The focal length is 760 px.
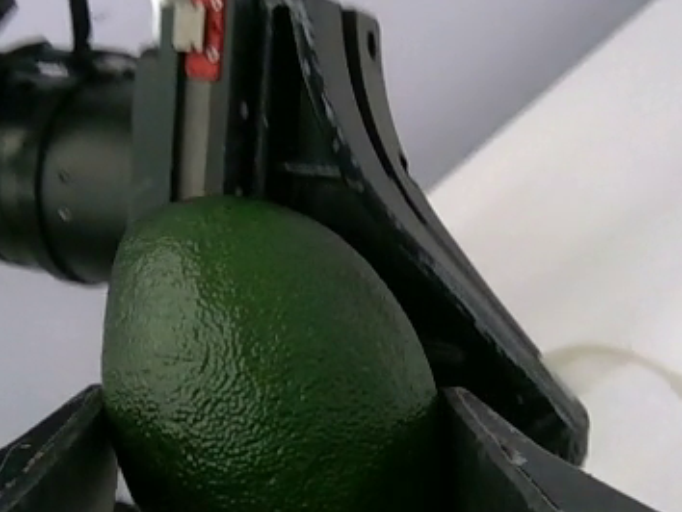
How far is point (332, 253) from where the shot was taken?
0.433ft

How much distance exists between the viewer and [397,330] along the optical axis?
0.430ft

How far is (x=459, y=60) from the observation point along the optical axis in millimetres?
735

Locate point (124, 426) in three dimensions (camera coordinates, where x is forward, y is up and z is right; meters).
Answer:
(0.120, -0.028, -0.035)

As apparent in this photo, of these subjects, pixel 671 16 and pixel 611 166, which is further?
pixel 671 16

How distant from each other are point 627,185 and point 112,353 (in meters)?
0.499

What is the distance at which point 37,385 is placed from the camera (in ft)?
2.315

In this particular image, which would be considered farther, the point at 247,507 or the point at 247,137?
the point at 247,137

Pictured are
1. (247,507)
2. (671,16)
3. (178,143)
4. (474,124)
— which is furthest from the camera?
(474,124)

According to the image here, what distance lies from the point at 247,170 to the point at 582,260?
1.340 ft

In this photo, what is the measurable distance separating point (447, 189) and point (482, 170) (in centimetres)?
3.4

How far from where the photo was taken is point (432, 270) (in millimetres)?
166

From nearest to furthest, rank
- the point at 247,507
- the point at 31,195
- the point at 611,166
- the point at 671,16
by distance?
the point at 247,507
the point at 31,195
the point at 611,166
the point at 671,16

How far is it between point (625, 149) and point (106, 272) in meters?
0.485

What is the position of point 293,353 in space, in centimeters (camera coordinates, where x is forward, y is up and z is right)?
(11.6, -1.5, -0.7)

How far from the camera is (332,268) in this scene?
12.9cm

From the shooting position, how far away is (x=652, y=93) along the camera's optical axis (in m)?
0.610

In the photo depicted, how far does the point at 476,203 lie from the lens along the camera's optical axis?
0.635 m

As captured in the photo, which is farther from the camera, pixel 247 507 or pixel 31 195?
pixel 31 195

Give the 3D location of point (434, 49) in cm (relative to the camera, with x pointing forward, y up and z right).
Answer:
(72.1, 19.2, 8.6)

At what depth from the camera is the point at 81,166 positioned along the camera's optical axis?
7.08 inches

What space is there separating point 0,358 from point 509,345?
0.627 m

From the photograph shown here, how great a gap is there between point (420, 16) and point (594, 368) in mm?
381
